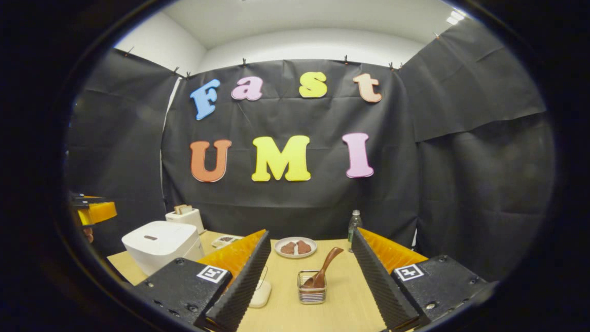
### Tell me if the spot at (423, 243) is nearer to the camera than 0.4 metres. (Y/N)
N

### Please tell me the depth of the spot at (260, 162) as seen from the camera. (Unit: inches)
38.9 inches

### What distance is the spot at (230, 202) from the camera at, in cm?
94.7 centimetres

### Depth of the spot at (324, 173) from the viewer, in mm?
943 millimetres

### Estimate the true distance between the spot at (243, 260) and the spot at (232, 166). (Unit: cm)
93.8 centimetres

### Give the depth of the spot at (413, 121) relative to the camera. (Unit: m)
0.877 metres

